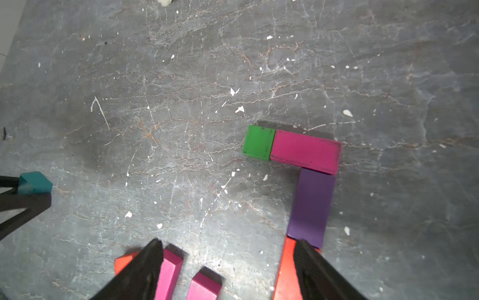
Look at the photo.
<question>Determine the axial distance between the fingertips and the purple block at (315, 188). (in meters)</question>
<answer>0.061 meters</answer>
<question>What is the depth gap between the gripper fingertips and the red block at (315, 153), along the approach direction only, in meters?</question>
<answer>0.078 meters</answer>
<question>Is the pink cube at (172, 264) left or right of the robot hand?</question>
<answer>left</answer>
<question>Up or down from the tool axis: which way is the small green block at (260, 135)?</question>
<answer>up</answer>
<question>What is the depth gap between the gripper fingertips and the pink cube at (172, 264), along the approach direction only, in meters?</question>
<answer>0.049 meters</answer>
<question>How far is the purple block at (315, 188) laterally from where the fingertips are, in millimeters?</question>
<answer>76 millimeters to the right</answer>
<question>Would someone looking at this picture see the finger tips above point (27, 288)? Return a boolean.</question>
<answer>true</answer>
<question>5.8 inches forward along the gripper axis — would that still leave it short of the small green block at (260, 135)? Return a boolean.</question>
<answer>false</answer>
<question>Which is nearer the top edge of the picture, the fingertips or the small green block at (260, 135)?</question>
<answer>the small green block at (260, 135)</answer>
